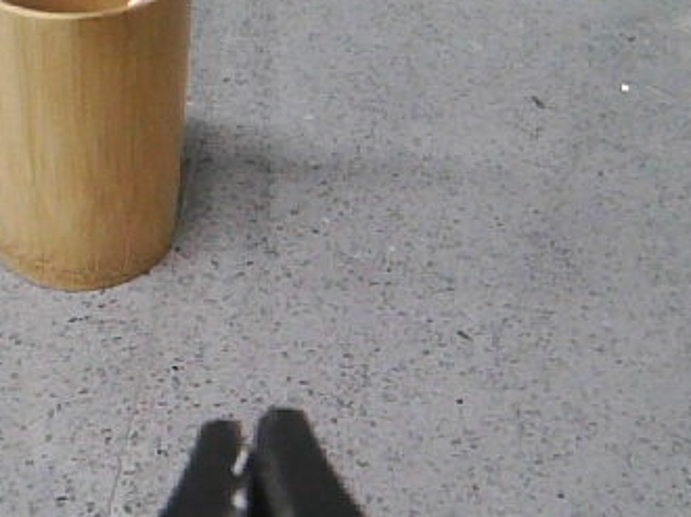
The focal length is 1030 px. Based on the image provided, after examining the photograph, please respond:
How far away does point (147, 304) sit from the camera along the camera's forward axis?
1.325ft

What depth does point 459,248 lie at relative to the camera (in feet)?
1.50

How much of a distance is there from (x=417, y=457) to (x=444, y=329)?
64mm

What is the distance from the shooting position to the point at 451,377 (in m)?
0.40

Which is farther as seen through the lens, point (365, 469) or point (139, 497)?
point (365, 469)

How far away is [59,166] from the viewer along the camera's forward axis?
354mm

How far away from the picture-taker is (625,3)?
63.4cm

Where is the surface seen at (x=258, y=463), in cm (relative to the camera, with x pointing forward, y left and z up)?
(10.0, 0.8, -2.0)

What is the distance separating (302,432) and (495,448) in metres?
0.29

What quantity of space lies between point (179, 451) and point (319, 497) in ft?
0.91

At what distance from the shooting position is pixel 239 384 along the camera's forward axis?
0.39 meters

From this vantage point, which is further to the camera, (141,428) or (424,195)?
(424,195)

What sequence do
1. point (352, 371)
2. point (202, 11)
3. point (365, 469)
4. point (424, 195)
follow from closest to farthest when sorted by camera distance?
point (365, 469) < point (352, 371) < point (424, 195) < point (202, 11)

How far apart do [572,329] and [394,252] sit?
0.259 ft

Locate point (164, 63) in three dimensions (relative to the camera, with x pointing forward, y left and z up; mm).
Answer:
(347, 62, 67)

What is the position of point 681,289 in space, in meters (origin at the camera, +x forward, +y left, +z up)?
(0.461, -0.143, -0.013)

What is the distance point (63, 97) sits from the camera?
13.06 inches

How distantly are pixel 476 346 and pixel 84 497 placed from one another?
164 millimetres

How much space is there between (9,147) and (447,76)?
27.0cm

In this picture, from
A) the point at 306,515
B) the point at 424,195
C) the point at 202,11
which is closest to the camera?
the point at 306,515

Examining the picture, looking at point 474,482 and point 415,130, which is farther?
point 415,130

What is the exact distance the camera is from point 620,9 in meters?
0.63

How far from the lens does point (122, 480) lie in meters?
0.35
